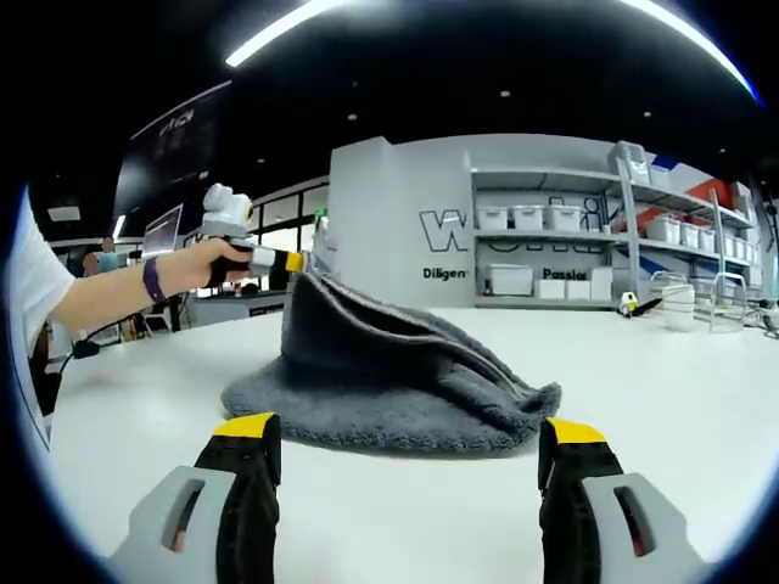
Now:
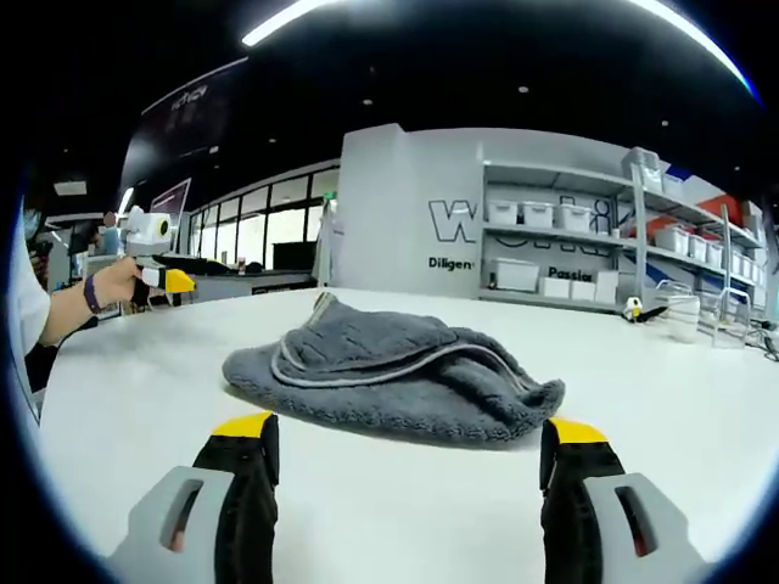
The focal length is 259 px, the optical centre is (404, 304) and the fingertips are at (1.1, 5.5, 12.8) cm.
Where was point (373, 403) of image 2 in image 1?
[375, 423]
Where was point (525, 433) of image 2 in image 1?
[527, 439]
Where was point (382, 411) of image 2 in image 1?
[386, 432]
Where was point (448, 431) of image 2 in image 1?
[453, 445]
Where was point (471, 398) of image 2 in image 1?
[471, 410]
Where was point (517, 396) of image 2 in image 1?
[516, 403]
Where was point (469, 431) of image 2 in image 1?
[472, 443]
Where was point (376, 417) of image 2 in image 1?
[381, 439]
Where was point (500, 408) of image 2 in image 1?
[501, 416]
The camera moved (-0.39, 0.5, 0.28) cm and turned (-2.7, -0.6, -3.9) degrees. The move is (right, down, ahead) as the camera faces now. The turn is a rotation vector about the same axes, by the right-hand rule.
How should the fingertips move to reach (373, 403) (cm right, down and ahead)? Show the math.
Match in image 1: (375, 423)
Lens distortion: small
Without the rotation = (375, 423) rotated by (2.7, 0.6, 3.9) degrees = (371, 406)
Disparity in y = 406 - 403 = 3 px, too small to triangulate
Estimated depth ~ 19.8 cm
Right of the camera ~ -2.6 cm
Down from the camera ~ 8.1 cm
From the fingertips = (right, down, depth) - fingertips = (-2.6, 8.1, 19.8) - (1.1, 5.5, 12.8) = (-3.7, 2.6, 7.0) cm
If I closed now, would that point be between the fingertips? no
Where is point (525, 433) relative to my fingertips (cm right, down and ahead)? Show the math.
Match in image 1: (527, 439)
Lens distortion: too large to triangulate
Estimated depth ~ 15.5 cm
Right of the camera ~ 8.7 cm
Down from the camera ~ 9.4 cm
From the fingertips = (right, down, depth) - fingertips = (8.7, 9.4, 15.5) - (1.1, 5.5, 12.8) = (7.6, 3.9, 2.7) cm
If I closed now, would that point be between the fingertips? no
